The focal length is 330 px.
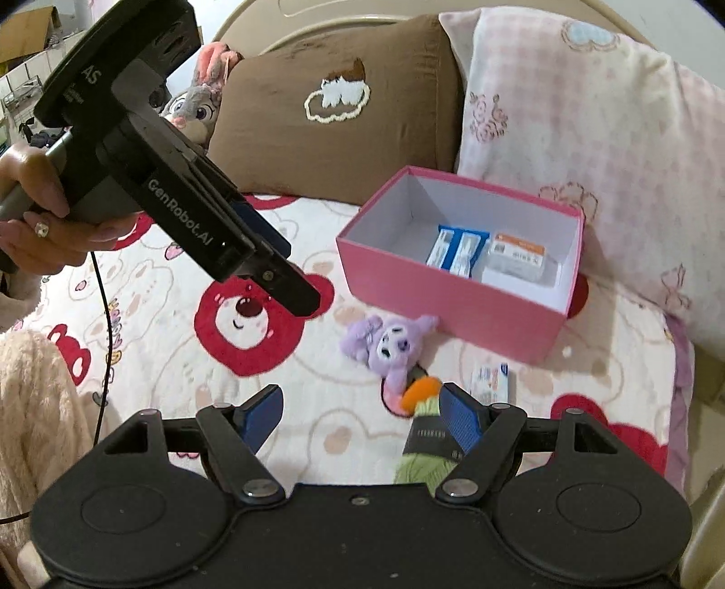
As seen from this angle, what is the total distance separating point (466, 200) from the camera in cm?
48.9

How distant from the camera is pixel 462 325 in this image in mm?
398

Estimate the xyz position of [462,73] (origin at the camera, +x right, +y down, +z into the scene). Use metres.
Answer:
(0.167, -0.387, 0.423)

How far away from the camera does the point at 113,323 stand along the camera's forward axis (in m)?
0.533

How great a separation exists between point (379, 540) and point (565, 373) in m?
0.408

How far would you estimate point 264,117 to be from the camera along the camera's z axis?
2.024 feet

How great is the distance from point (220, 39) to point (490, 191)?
2.970ft

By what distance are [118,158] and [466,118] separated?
50.1 centimetres

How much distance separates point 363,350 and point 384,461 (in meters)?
0.137

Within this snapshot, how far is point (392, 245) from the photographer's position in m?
0.549

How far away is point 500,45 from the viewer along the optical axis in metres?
0.319

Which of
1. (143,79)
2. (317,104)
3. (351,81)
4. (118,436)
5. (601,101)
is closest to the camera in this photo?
(118,436)

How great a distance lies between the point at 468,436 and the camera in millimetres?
104

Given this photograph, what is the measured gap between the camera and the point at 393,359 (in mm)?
390

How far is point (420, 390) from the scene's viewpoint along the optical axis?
1.178 feet

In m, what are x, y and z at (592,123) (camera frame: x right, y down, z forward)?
(0.305, -0.249, 0.312)

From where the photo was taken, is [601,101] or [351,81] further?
[351,81]

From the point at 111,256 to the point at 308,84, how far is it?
631 millimetres

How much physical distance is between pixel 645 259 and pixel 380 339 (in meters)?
0.405

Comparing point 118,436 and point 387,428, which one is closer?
point 118,436

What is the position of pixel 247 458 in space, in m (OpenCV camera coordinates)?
(-0.024, 0.032, 0.067)

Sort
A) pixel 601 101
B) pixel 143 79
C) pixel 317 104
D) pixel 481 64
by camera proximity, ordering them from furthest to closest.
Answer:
1. pixel 317 104
2. pixel 481 64
3. pixel 601 101
4. pixel 143 79

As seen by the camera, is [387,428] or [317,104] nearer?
[387,428]
